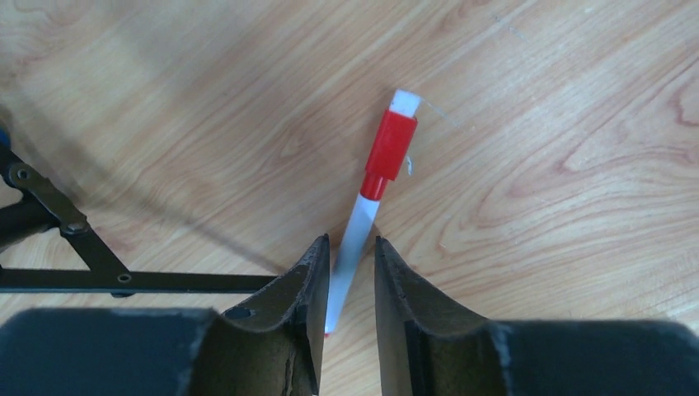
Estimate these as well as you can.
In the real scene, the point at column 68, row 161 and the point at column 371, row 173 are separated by 13.3 cm, point to point.
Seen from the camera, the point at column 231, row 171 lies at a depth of 14.7 cm.
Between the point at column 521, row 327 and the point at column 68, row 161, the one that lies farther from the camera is the point at column 68, row 161.
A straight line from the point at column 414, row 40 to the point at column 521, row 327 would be 11.3 cm long.
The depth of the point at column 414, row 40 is 12.4 cm.
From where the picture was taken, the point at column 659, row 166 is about 12.9 cm away.
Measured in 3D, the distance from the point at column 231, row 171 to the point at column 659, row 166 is 16.4 cm.
